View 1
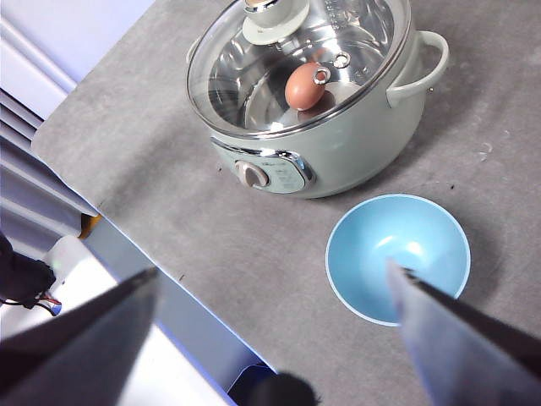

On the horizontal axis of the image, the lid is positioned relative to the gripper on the right.
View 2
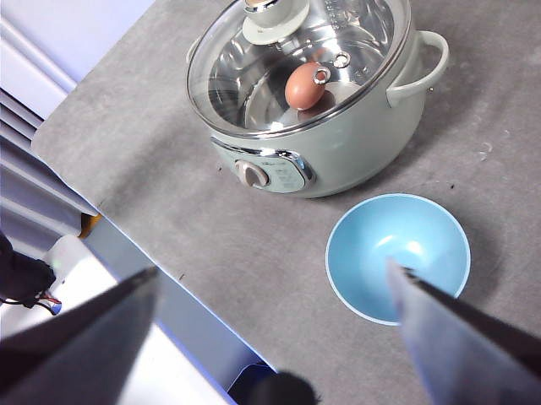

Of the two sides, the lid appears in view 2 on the right.
